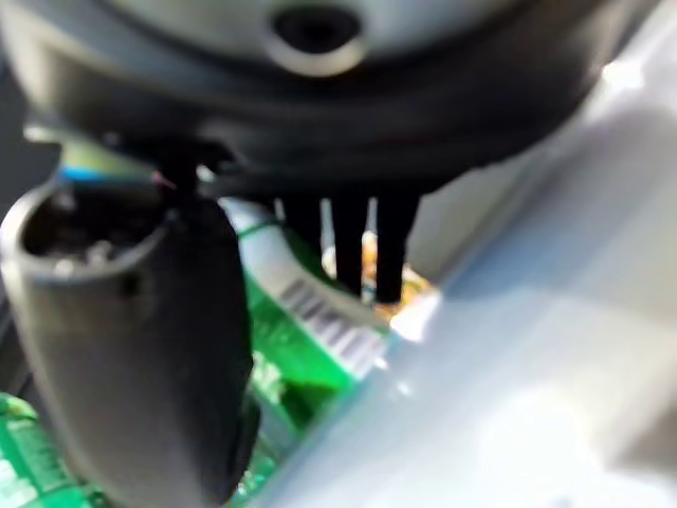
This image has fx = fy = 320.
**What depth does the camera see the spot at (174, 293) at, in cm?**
~6.8 cm.

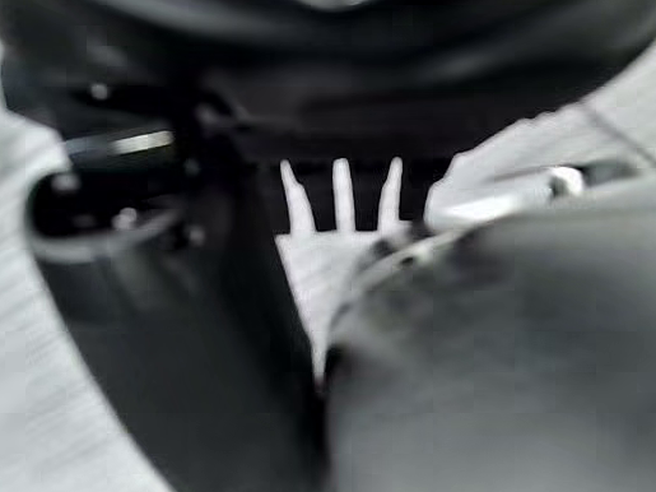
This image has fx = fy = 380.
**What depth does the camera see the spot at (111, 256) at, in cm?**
~7.5 cm.

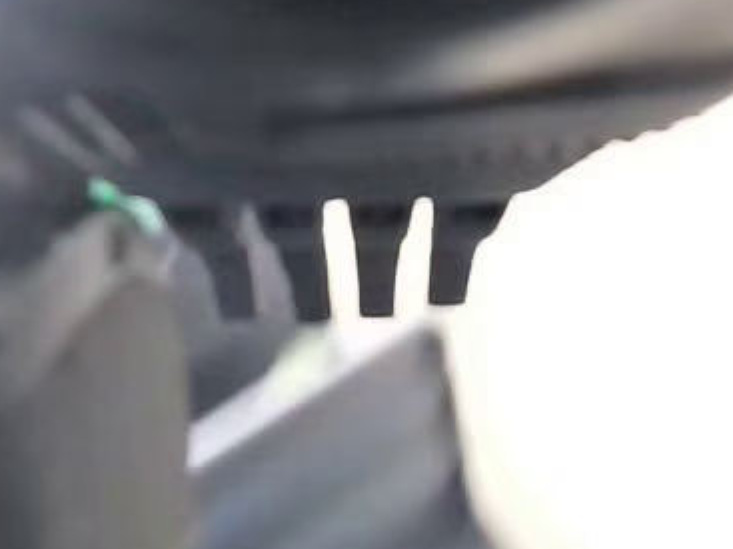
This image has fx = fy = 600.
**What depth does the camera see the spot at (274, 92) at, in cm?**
~6.4 cm.

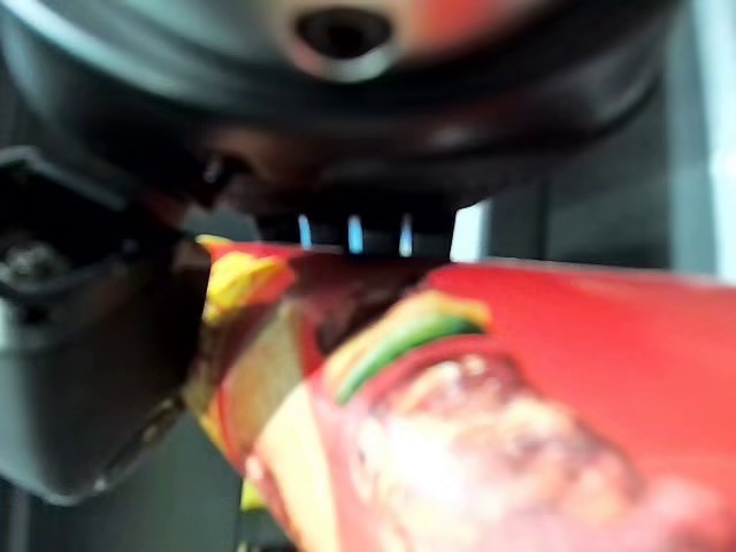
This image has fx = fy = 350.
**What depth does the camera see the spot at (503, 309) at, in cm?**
~6.1 cm.

